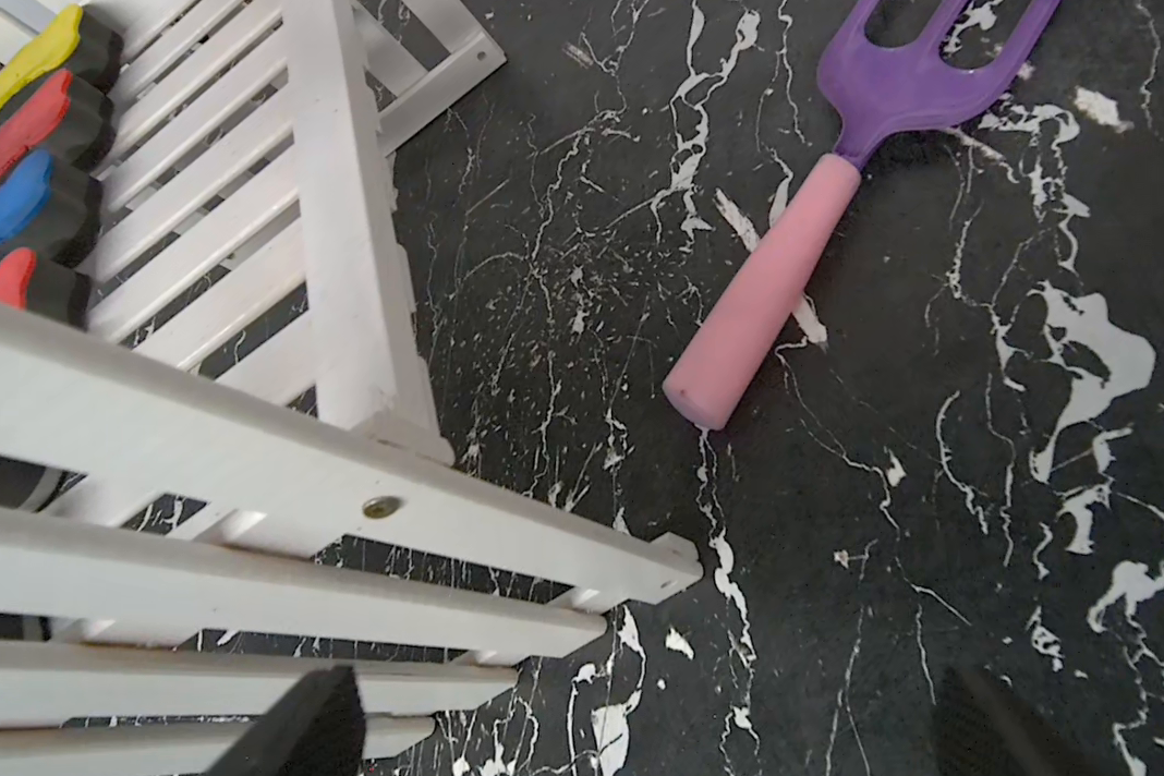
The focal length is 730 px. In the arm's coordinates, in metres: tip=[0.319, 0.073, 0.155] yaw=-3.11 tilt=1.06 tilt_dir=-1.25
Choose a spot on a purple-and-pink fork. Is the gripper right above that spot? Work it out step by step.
Purple-and-pink fork: pixel (880, 110)
Where the gripper would land: (885, 730)
Error right in the image ≈ 0.029 m
Error up in the image ≈ 0.192 m
Image right, in the arm's axes = (cos(yaw), sin(yaw)) = (cos(-3.11), sin(-3.11)) = (-1.000, -0.032)
Image up, in the arm's axes = (-sin(yaw), cos(yaw)) = (0.032, -1.000)
Move = error right × image right + error up × image up = 0.029 × (-1.000, -0.032) + 0.192 × (0.032, -1.000) = (-0.023, -0.193) m
New position = tip + move = (0.319, 0.073) + (-0.023, -0.193) = (0.296, -0.120) m
Length of the move = √((-0.023)² + (-0.193)²) = 0.194 m
Lined up (within 0.02 m)? 0.194 ≥ 0.02, so no
